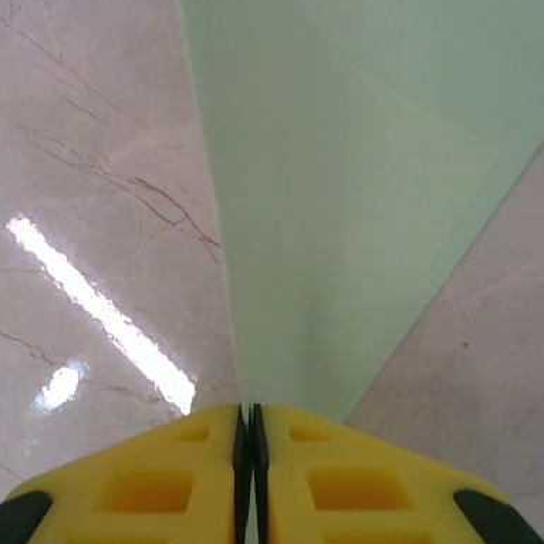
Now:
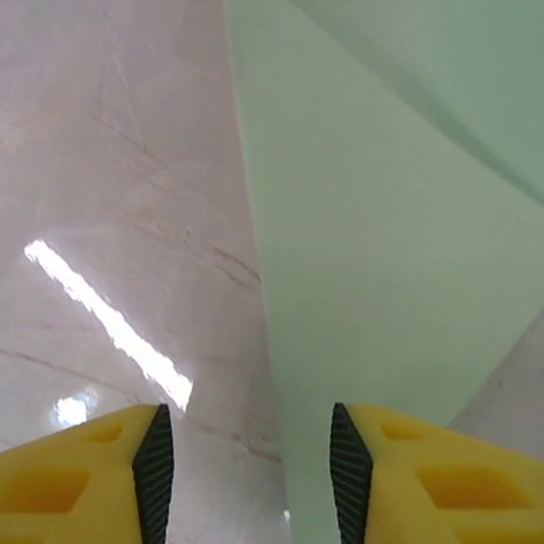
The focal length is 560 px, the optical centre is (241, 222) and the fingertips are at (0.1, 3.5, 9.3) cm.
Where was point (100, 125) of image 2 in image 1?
[10, 31]
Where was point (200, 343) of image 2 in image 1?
[119, 289]
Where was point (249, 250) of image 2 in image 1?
[178, 183]
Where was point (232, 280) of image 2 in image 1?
[156, 217]
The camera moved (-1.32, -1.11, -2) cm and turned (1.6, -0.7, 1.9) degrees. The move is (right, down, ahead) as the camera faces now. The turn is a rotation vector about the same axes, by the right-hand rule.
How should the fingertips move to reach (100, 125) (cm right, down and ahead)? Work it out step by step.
Same point in image 1: (10, 31)
Lens distortion: small
Corrected for the turn = (10, 31) rotated by (-1.6, 0.7, -1.9) degrees = (14, 57)
Disparity in x = 14 - 100 = -86 px
Pixels from centre = 14 - 241 = -227 px
Depth = (focal length · move right - pixels from centre · move ahead) / disparity = (560 · (-1.32) - (-227) · (-2)) / (-86) = (-739.2 - 454) / (-86) = -1193.2 / (-86) = 13.9 cm
Right of the camera = (x - centre x) · depth / focal length = (100 - 241) · 13.9 / 560 = -3.5 cm
Down from the camera = (y - centre y) · depth / focal length = (125 - 222) · 13.9 / 560 = -2.4 cm
Offset = (right, down, depth) - fingertips = (-3.5, -2.4, 13.9) - (0.1, 3.5, 9.3) = (-3.6, -5.9, 4.6) cm
Between the fingers? no
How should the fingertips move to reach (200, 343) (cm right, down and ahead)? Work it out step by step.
Same point in image 1: (119, 289)
Lens distortion: small
Corrected for the turn = (119, 289) rotated by (-1.6, 0.7, -1.9) degrees = (128, 309)
Disparity in x = 128 - 200 = -72 px
Pixels from centre = 128 - 241 = -113 px
Depth = (focal length · move right - pixels from centre · move ahead) / disparity = (560 · (-1.32) - (-113) · (-2)) / (-72) = (-739.2 - 226) / (-72) = -965.2 / (-72) = 13.4 cm
Right of the camera = (x - centre x) · depth / focal length = (200 - 241) · 13.4 / 560 = -1.0 cm
Down from the camera = (y - centre y) · depth / focal length = (343 - 222) · 13.4 / 560 = 2.9 cm
Offset = (right, down, depth) - fingertips = (-1.0, 2.9, 13.4) - (0.1, 3.5, 9.3) = (-1.1, -0.6, 4.1) cm
Between the fingers? no
